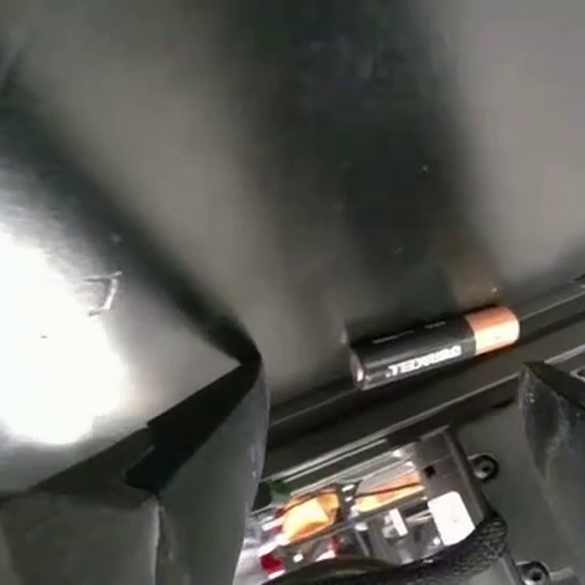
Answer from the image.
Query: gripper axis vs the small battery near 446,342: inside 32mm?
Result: yep
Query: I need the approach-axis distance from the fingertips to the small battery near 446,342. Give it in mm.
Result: 14
